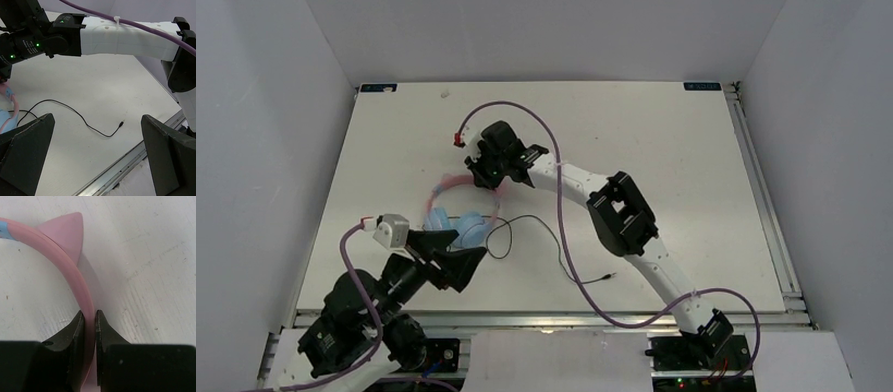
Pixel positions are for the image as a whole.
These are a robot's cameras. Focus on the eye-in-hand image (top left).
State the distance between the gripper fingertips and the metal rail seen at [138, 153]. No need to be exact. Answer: 0.37 m
